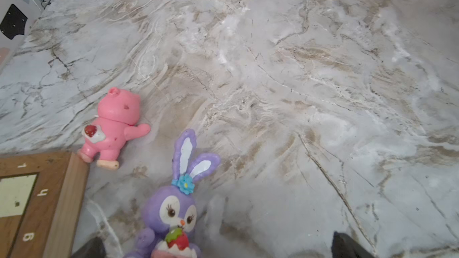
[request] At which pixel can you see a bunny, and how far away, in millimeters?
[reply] [171, 216], 144 mm
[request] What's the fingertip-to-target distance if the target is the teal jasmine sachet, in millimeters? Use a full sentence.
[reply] No teal jasmine sachet in view, so I can't say.
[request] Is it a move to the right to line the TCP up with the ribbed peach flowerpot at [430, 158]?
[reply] There isn't a ribbed peach flowerpot in this view.
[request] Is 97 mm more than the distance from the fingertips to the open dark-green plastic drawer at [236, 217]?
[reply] I can't see the open dark-green plastic drawer here.
